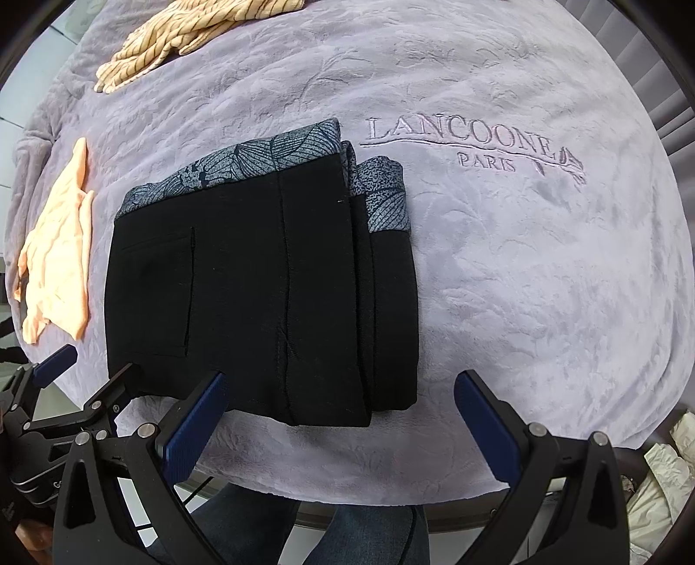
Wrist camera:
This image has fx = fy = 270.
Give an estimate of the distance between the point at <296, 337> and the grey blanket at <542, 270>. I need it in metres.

About 0.188 m apart.

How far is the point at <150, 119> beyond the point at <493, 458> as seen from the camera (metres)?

About 0.193 m.

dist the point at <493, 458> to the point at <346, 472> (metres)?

0.144 m or so.

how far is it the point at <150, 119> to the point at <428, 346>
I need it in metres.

About 0.466 m, straight-line.

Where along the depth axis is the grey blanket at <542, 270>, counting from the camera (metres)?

It's about 0.163 m away.

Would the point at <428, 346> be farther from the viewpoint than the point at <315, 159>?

yes

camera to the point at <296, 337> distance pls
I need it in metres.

Somewhere near 0.148 m.

